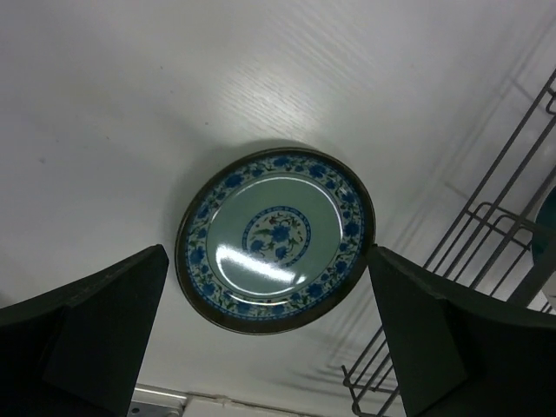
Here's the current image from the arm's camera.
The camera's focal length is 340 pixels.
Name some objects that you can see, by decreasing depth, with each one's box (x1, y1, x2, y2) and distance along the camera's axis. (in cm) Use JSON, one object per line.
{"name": "black wire dish rack", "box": [342, 70, 556, 417], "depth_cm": 32.0}
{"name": "blue floral plate", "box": [175, 148, 374, 334], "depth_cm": 25.6}

